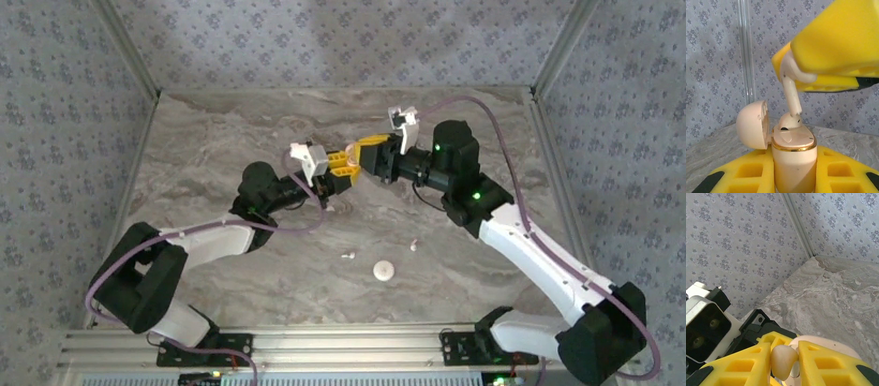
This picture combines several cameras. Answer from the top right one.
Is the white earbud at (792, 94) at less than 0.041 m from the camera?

no

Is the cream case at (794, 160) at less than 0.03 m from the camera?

no

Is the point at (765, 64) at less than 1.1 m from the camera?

yes

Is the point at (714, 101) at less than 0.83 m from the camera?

yes

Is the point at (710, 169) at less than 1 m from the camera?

yes

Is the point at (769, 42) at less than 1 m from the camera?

yes

